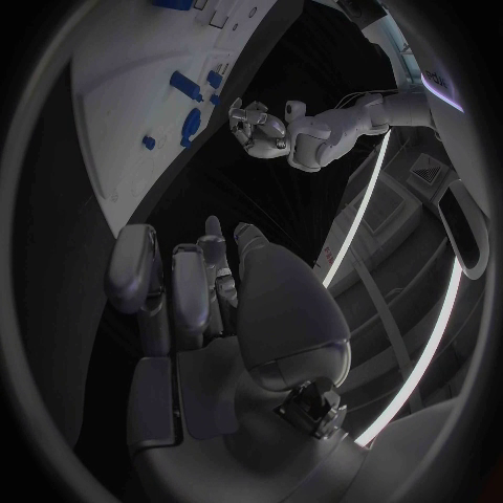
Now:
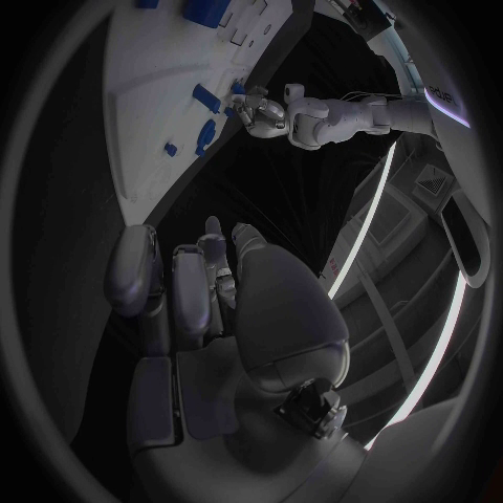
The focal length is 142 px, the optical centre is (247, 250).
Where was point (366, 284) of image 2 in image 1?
[360, 272]
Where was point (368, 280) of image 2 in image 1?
[363, 268]
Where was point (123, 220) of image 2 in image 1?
[105, 220]
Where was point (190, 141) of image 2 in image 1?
[173, 133]
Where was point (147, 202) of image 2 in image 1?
[130, 200]
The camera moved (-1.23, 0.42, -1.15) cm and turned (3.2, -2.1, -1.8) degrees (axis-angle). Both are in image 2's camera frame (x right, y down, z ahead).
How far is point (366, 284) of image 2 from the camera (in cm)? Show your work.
Match in image 1: (360, 272)
Lens distortion: too large to triangulate
Depth ≈ 148.6 cm
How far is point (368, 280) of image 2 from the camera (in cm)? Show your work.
Match in image 1: (363, 268)
Lens distortion: too large to triangulate
Depth ≈ 148.5 cm
